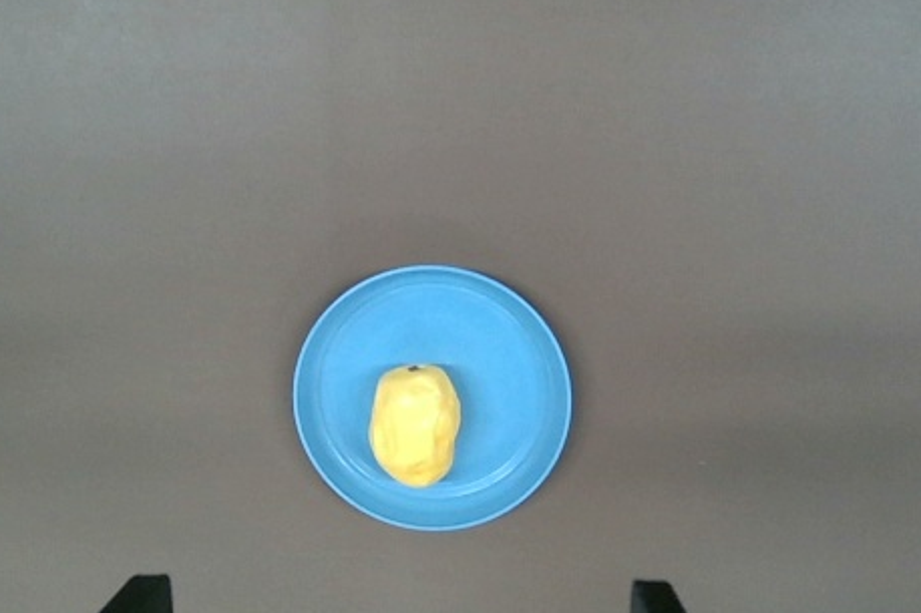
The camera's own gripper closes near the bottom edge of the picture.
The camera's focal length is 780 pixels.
What is the lateral distance, with direction, from the gripper tips to the blue plate at (443,316), in millimeters? A rough figure will do. Tell me briefly. Answer: 3 mm to the right or so.
How far ahead, along the approach direction, is the lumpy yellow potato at (417,400) from the gripper fingers, in millimeters? A rough figure will do. Tell me briefly. Answer: 358 mm or so.
Robot self-check: advance 200 mm in gripper direction; still short of the blue plate at (443,316)? Yes or no? Answer: Yes
